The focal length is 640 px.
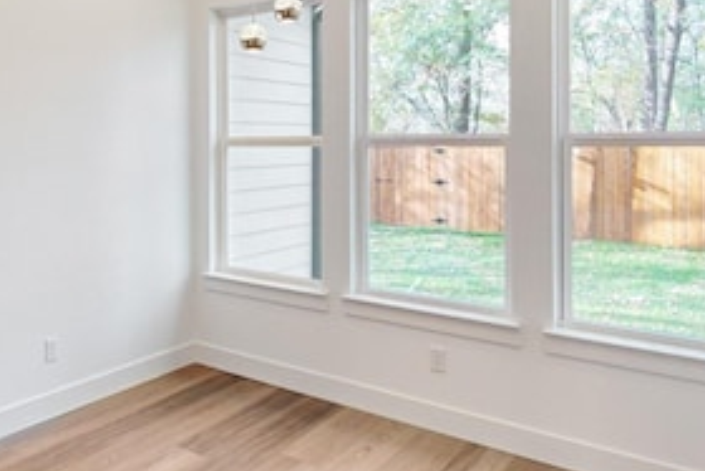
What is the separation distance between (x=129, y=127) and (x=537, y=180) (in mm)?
2306

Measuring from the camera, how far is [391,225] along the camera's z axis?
3571 mm

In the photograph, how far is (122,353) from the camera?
3.79m

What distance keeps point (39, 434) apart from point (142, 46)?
2175 mm

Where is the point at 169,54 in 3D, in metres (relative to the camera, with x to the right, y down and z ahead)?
(-1.17, -1.17, 3.88)

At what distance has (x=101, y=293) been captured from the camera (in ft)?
11.9

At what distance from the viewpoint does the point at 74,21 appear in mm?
3257

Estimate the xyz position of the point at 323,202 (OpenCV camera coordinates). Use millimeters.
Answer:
(-179, -211, 3669)

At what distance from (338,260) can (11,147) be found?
5.95 feet

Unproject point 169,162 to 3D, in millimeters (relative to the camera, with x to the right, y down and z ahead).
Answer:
(-1175, -484, 3986)

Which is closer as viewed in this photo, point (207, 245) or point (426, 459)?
point (426, 459)

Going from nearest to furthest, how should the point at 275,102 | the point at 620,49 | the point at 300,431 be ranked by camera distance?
the point at 620,49 < the point at 300,431 < the point at 275,102

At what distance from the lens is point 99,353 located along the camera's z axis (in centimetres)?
365

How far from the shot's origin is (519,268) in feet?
10.2

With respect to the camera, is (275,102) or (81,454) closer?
(81,454)

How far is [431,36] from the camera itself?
3.31 meters

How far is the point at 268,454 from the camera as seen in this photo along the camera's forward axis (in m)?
3.12

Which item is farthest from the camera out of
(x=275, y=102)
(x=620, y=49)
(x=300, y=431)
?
(x=275, y=102)

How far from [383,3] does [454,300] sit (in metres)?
1.64

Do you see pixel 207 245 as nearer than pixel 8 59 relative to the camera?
No

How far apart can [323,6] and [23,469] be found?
2711 mm

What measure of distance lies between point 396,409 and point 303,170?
1.45 meters

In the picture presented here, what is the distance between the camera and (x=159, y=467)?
296 centimetres
